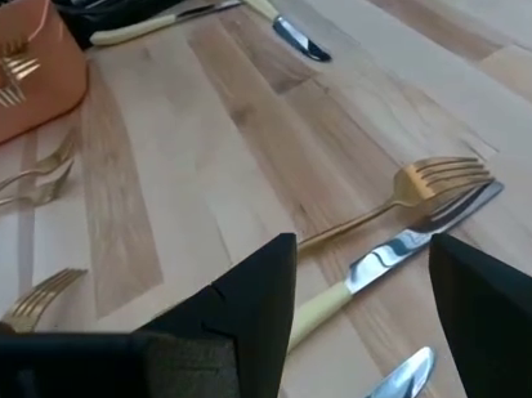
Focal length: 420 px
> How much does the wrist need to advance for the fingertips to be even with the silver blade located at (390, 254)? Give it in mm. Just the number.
103
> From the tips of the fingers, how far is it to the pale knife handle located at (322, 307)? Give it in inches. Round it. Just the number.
5
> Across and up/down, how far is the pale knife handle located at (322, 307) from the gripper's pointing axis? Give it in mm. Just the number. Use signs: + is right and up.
(-14, -84)
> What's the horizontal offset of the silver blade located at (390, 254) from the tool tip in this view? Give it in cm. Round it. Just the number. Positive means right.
+2
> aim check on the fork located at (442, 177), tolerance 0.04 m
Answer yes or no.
no
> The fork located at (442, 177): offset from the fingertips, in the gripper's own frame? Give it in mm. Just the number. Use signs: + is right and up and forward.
(+53, -26, +127)
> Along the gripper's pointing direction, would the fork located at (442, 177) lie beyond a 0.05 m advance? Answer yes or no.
yes
